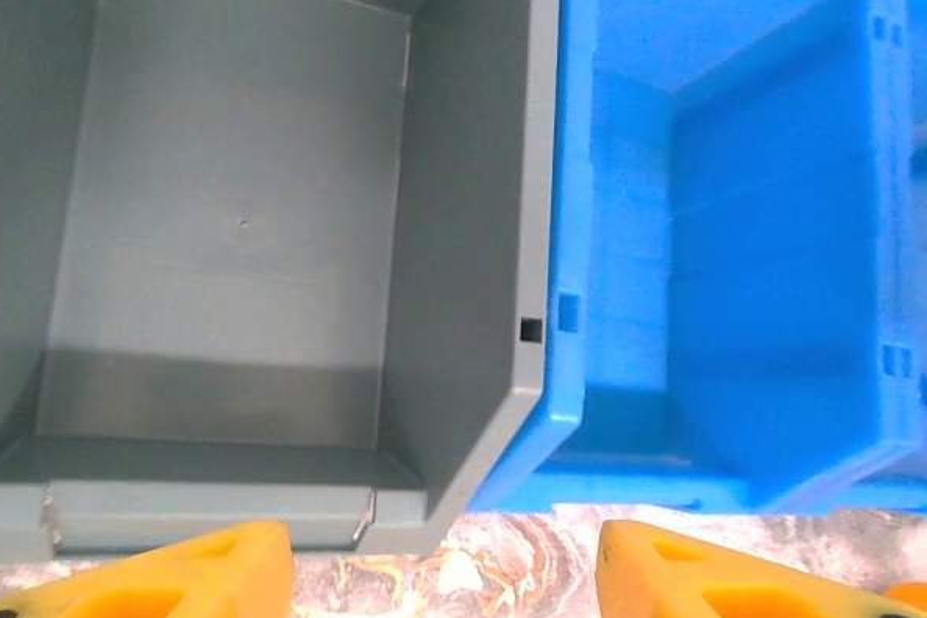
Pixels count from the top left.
**To tow the grey bin at [237, 209] toward the nearer side edge of the picture, do you pull it left?**
yes

**If air were blown at the bright blue plastic tray at [734, 369] from the outside inward toward the photo's middle, which way would the bright blue plastic tray at [734, 369] be pushed, left or right?**
left

